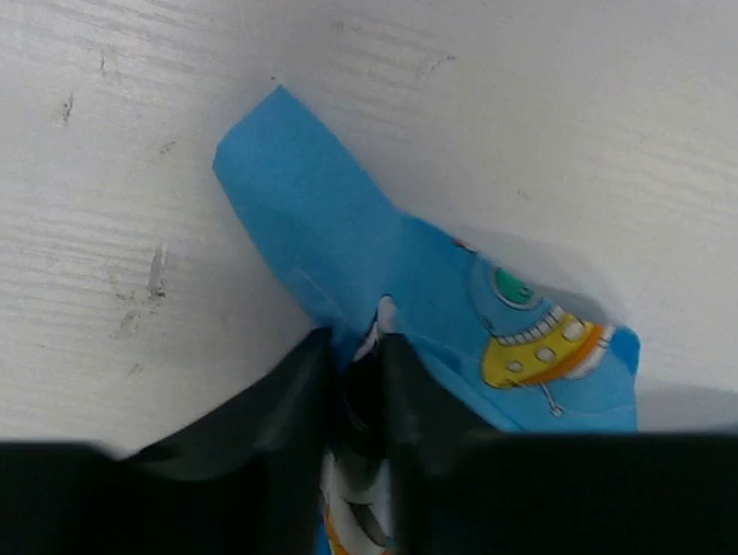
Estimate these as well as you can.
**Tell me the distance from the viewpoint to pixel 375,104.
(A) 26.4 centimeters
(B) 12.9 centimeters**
B

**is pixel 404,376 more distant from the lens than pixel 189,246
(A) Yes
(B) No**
B

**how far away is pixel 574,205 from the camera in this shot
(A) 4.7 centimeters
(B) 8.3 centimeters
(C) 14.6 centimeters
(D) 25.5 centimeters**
C

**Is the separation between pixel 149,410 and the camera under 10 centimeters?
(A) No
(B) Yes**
A

